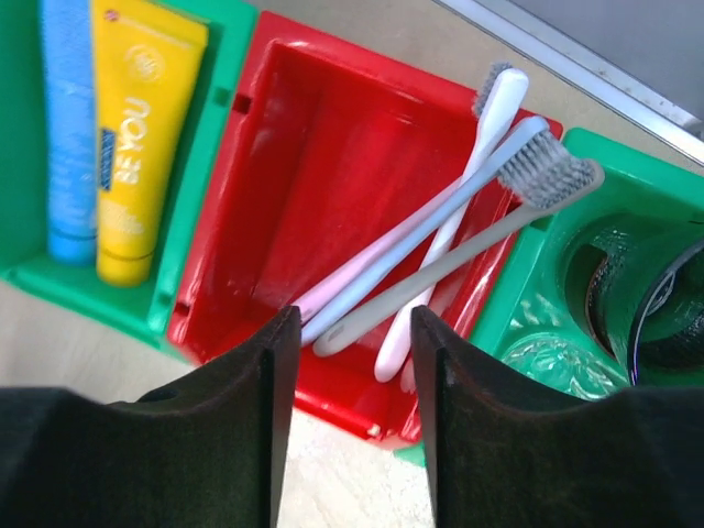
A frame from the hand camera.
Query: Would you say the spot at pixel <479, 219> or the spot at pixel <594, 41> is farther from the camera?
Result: The spot at pixel <594, 41>
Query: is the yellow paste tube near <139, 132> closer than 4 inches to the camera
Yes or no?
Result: No
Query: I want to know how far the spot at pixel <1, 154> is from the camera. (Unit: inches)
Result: 7.9 inches
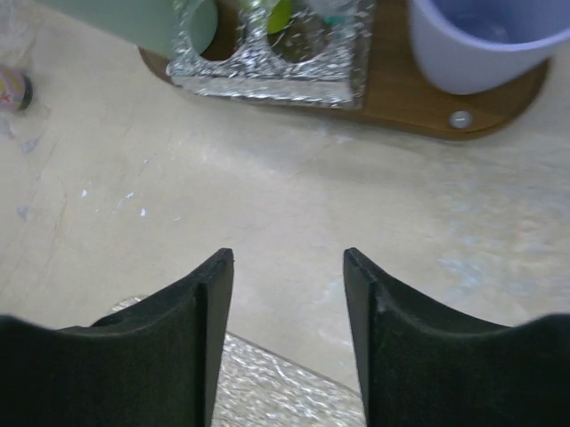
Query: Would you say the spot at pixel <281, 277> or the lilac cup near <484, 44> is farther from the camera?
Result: The spot at pixel <281, 277>
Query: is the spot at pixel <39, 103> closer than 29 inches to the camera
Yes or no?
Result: Yes
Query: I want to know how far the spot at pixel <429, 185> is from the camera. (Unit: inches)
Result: 10.3 inches
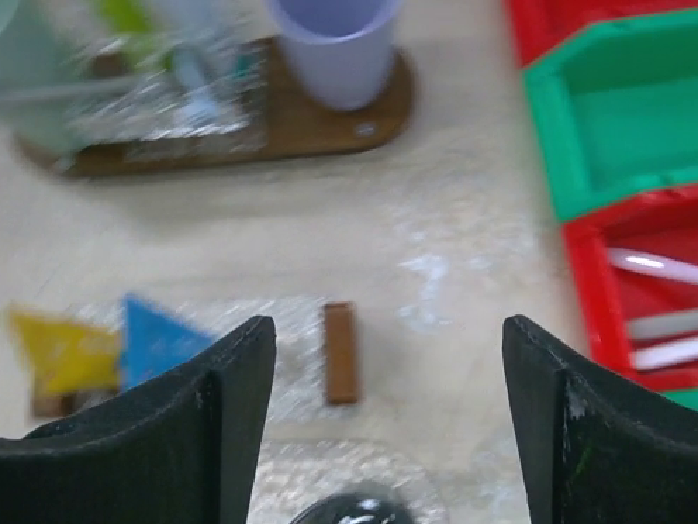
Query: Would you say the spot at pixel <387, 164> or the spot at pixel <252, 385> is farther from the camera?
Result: The spot at pixel <387, 164>
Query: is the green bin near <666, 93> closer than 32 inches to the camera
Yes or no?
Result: Yes
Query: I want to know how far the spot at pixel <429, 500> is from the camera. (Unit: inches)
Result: 14.5 inches
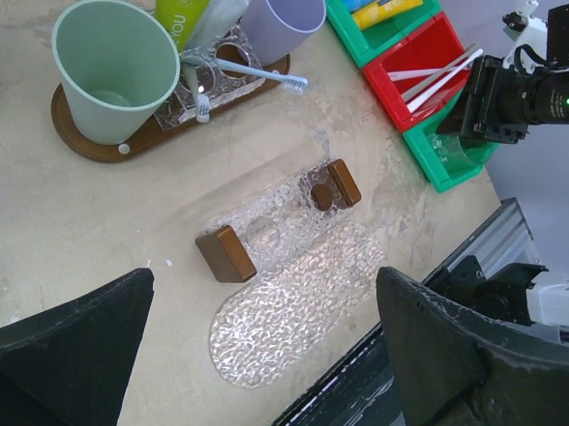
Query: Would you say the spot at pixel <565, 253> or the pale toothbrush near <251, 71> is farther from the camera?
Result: The spot at pixel <565, 253>
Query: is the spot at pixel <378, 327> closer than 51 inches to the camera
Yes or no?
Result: Yes
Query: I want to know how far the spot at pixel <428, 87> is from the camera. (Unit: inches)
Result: 24.5 inches
